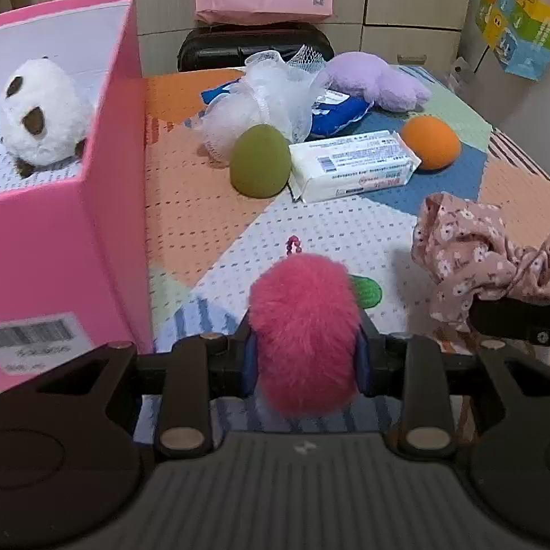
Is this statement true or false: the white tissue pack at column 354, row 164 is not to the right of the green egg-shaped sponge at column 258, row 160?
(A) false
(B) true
A
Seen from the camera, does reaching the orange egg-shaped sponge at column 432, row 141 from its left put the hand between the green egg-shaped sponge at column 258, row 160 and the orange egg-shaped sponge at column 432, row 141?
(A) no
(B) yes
B
